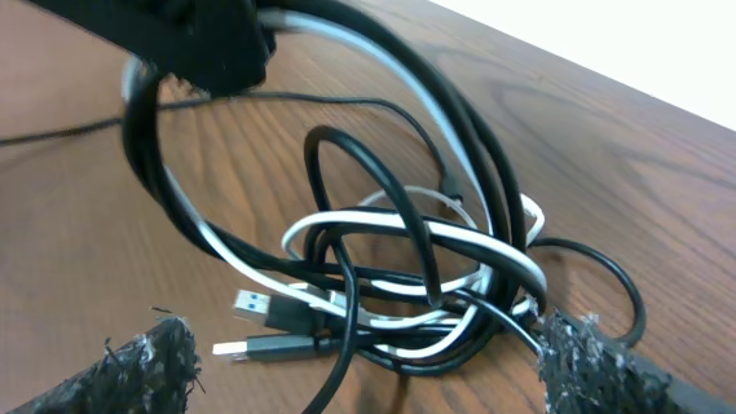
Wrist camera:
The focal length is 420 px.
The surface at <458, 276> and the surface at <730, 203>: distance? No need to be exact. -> Around 183 mm.
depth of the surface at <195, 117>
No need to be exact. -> I'd estimate 309 mm.
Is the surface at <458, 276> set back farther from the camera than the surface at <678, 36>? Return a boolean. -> false
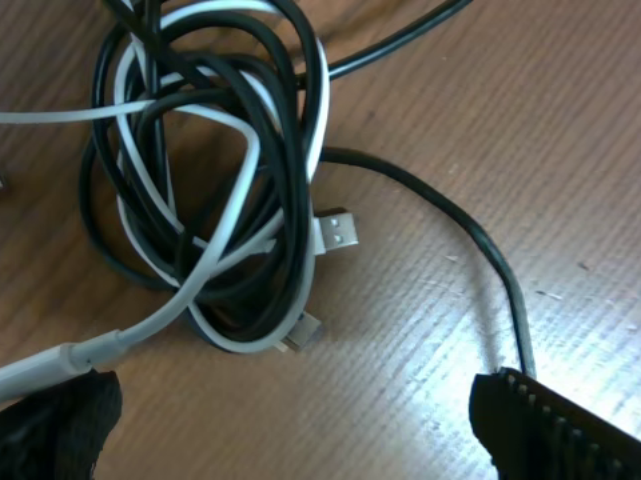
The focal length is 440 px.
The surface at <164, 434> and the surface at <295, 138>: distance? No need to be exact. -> Around 126 mm.
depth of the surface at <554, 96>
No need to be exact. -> I'd estimate 160 mm.
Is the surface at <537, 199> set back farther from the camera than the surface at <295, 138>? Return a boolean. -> true
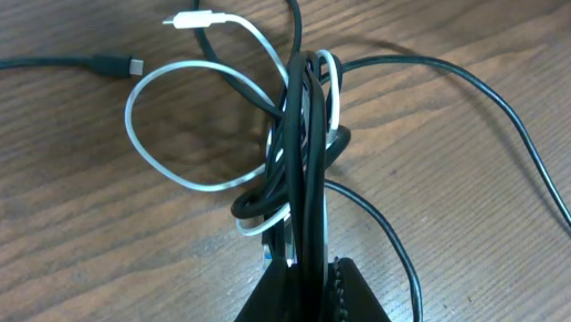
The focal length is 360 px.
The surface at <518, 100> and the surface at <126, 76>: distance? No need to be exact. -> Around 260 mm.
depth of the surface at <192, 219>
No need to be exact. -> I'd estimate 206 mm.
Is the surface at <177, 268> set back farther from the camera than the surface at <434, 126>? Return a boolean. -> false
